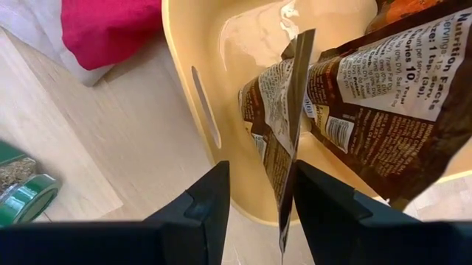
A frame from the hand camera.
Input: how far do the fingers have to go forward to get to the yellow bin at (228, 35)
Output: 9.9 centimetres
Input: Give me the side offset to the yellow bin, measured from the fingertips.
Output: left by 1.6 centimetres
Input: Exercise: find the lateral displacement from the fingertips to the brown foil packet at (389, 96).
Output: right by 6.2 centimetres
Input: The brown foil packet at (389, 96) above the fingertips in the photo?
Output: yes
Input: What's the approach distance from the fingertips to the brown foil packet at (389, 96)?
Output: 1.7 centimetres
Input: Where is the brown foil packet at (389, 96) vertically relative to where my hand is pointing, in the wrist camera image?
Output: up by 3.2 centimetres
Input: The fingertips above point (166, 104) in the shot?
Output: no
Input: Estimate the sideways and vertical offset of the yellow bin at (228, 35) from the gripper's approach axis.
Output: left by 1.6 centimetres / up by 6.1 centimetres
